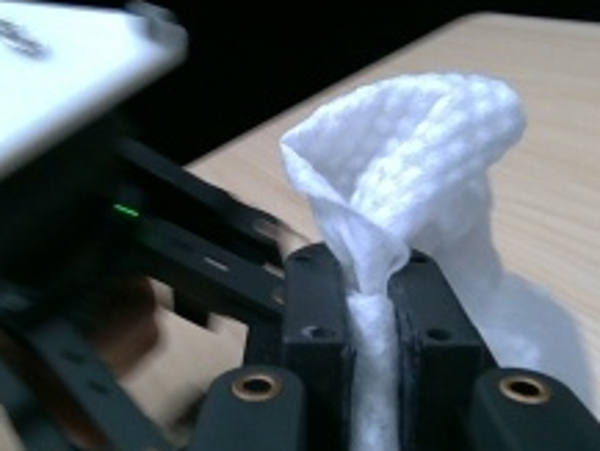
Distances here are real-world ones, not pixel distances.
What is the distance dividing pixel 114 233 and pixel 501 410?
0.120m

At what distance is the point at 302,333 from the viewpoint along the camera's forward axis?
0.077 meters

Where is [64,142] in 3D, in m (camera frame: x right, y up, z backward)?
(-0.052, 0.018, -0.134)

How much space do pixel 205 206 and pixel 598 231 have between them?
229 millimetres

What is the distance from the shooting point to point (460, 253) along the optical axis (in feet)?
0.384

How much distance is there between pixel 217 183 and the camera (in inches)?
19.16

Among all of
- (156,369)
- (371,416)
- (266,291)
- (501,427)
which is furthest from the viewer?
(156,369)

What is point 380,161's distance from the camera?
109 millimetres

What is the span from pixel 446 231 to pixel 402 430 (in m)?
0.042

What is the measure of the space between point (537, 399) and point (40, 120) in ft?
0.306

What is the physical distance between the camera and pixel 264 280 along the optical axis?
0.544ft

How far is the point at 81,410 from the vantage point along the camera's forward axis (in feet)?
0.480

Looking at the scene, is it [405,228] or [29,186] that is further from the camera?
[29,186]

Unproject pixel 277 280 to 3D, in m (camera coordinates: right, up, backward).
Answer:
(-0.006, -0.015, -0.166)

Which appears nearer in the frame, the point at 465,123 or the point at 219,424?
the point at 219,424

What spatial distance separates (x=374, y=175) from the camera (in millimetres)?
108

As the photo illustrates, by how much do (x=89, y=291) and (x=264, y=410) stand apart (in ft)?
0.350

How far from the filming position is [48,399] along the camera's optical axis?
0.149 m

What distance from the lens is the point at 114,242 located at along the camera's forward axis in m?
0.159

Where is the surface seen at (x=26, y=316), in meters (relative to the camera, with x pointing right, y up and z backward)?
(-0.067, -0.022, -0.145)

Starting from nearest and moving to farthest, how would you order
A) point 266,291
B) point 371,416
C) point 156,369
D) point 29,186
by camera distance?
point 371,416, point 29,186, point 266,291, point 156,369

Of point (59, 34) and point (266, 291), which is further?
point (266, 291)

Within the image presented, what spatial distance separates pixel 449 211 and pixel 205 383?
22.7 cm
